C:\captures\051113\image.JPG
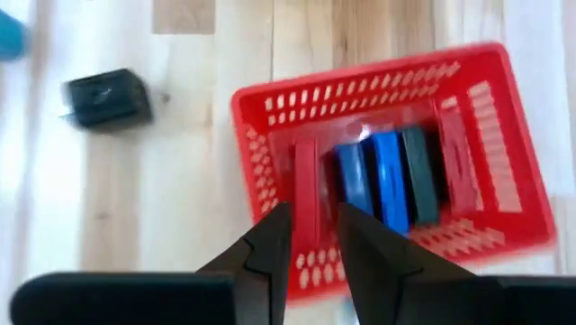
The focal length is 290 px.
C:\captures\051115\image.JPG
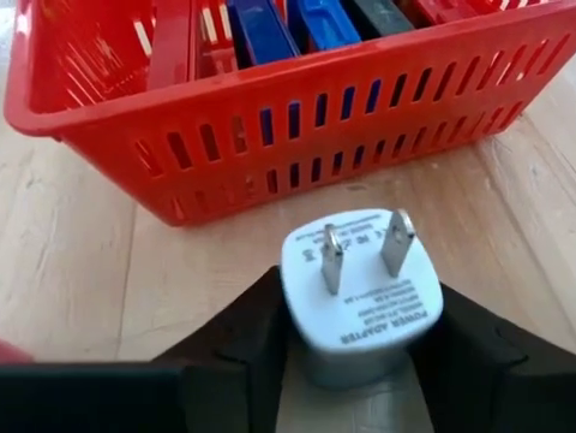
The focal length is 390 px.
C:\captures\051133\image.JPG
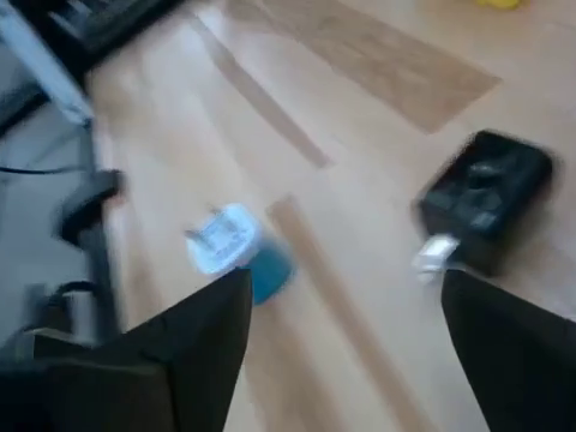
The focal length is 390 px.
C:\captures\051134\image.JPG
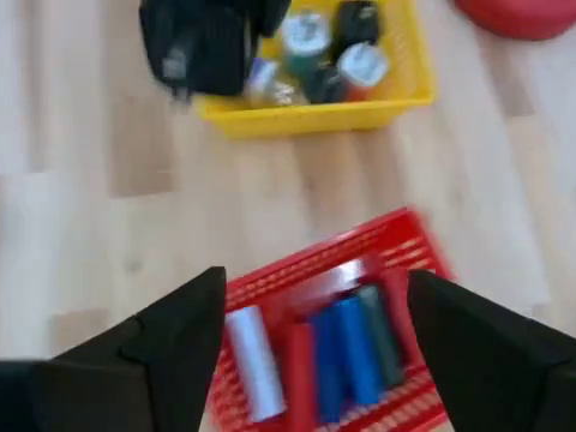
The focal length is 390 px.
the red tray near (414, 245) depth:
23.6 cm
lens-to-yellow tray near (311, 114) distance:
24.8 cm
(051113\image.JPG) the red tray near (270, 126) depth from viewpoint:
19.7 cm
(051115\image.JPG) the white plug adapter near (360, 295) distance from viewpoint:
7.0 cm
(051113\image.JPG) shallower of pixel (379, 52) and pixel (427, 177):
pixel (427, 177)
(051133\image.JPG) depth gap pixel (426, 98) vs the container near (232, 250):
4.3 cm
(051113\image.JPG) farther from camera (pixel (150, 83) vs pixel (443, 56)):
pixel (150, 83)
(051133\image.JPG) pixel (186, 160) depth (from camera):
27.4 cm
